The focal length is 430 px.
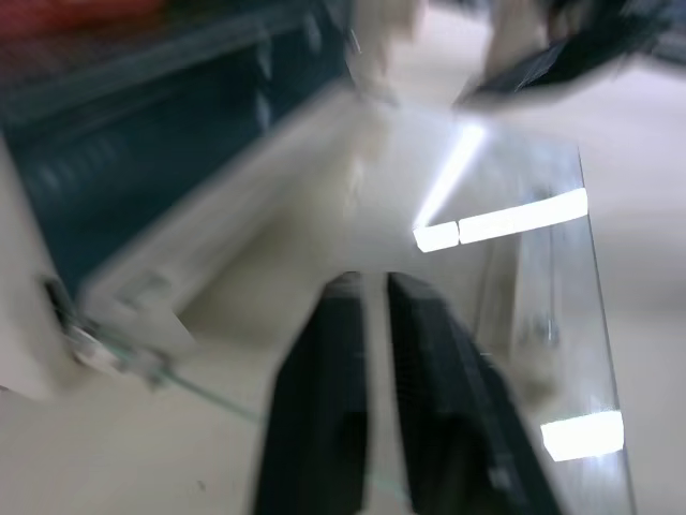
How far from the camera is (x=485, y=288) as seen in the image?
0.643 ft

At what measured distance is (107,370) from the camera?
5.04 inches

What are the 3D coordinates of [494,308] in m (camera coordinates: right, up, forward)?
(0.067, -0.022, 0.187)

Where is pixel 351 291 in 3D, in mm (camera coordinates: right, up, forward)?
(2, -6, 84)

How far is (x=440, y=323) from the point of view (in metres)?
0.072

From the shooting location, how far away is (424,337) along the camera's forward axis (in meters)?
0.069

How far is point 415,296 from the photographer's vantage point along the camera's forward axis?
79 millimetres

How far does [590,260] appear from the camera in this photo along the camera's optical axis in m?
0.218

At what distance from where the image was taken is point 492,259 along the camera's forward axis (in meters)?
0.211

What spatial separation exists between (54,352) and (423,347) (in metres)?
0.111

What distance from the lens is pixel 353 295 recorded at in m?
0.082

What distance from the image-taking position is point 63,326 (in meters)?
0.119

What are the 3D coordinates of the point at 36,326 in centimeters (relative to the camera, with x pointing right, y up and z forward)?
(-8.3, -1.9, 11.4)

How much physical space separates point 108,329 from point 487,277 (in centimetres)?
15.9
